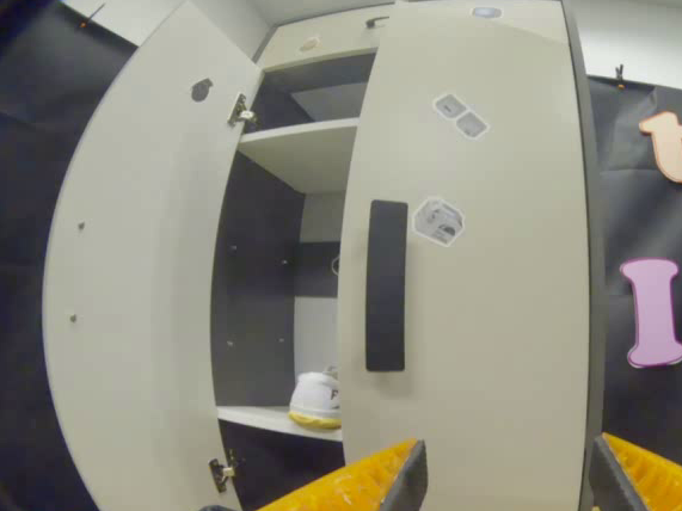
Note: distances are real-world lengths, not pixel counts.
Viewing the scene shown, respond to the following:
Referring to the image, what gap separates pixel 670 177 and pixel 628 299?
42.1 cm

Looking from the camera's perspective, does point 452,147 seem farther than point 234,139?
No

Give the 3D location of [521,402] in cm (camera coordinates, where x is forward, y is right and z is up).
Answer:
(30.4, 16.1, -15.9)

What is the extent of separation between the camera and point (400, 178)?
363 mm

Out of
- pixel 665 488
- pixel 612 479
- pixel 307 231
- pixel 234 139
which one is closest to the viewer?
pixel 665 488

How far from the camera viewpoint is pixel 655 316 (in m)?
0.648

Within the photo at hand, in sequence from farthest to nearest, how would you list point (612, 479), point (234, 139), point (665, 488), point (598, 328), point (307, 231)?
point (307, 231), point (234, 139), point (598, 328), point (612, 479), point (665, 488)

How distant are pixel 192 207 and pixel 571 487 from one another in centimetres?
59.3

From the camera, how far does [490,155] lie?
36.1 centimetres

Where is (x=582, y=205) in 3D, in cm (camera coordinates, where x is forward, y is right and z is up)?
(33.7, 24.4, 6.5)

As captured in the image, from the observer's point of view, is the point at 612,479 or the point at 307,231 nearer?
the point at 612,479

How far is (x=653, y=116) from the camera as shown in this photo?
0.779 meters

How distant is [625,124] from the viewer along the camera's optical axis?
818 millimetres

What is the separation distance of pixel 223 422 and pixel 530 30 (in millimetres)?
769

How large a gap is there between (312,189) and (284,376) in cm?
41.7

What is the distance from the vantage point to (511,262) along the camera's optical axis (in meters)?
0.335

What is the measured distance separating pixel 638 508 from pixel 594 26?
157.6cm

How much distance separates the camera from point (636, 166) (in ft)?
2.523

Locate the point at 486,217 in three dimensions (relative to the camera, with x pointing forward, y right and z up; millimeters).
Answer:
(347, 138, 43)

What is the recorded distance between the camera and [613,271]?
2.388 ft

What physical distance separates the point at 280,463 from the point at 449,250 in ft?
1.834

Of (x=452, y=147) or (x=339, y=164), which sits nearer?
(x=452, y=147)

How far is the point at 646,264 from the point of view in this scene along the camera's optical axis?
27.15 inches
